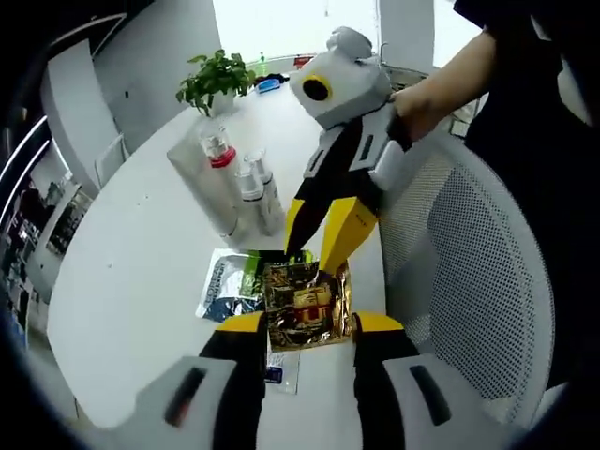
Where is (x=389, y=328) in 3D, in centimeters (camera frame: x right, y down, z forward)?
(4.3, 5.3, 8.3)

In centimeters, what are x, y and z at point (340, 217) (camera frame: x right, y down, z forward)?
(2.2, -0.4, 11.7)

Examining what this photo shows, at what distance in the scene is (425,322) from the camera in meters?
0.19

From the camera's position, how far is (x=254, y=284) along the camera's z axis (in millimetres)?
262

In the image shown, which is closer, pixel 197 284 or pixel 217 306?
pixel 217 306

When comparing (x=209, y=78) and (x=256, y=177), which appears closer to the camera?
(x=256, y=177)

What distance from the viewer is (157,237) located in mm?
341

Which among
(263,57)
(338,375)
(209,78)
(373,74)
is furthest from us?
(263,57)

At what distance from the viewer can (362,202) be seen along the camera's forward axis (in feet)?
0.37

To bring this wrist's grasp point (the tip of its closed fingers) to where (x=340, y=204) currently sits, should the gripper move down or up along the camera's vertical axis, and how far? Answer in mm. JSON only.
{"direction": "up", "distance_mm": 62}

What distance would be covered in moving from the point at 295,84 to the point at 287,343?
20.3cm

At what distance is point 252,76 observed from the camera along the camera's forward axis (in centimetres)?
78.8

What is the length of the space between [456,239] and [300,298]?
191 millimetres

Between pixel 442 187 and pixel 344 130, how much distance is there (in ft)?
0.52

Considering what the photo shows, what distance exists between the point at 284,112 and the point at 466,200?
0.70m

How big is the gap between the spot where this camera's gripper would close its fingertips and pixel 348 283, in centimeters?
3.5

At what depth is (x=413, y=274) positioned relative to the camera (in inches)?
9.26

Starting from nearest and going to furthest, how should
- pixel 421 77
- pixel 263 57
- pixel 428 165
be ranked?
1. pixel 428 165
2. pixel 263 57
3. pixel 421 77

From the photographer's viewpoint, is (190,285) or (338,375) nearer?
(338,375)

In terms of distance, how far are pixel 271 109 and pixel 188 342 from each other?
82.5 cm

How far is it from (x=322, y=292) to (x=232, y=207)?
210mm

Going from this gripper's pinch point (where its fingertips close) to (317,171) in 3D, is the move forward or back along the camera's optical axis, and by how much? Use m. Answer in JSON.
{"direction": "forward", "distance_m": 0.037}

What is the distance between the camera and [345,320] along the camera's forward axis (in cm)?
11.9

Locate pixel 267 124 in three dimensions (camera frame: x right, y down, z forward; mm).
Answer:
(-124, -341, 607)

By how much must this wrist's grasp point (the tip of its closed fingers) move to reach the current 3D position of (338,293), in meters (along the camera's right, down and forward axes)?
(0.026, -0.003, 0.003)

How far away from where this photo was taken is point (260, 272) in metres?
0.27

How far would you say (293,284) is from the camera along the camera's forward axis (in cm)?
13.0
